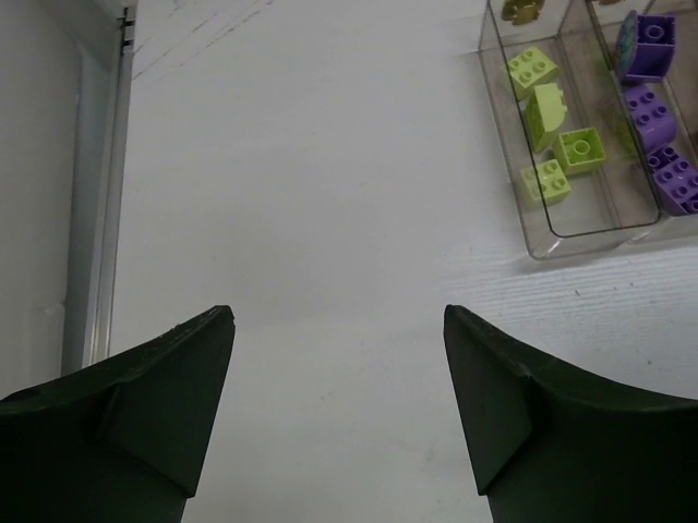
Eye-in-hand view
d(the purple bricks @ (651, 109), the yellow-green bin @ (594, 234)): 5.8 in
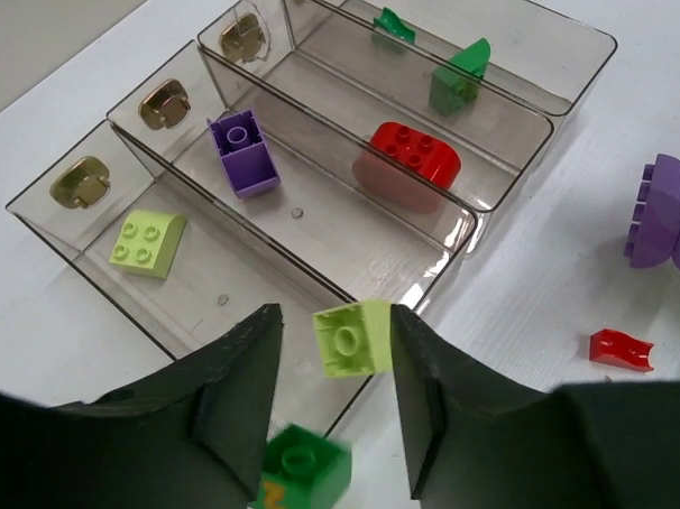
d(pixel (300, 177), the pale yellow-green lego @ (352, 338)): 6.5 in
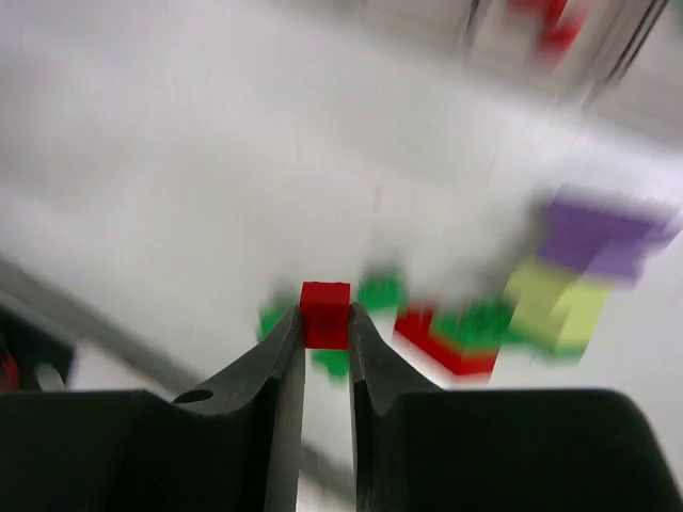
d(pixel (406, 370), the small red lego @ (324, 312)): 2.2 in
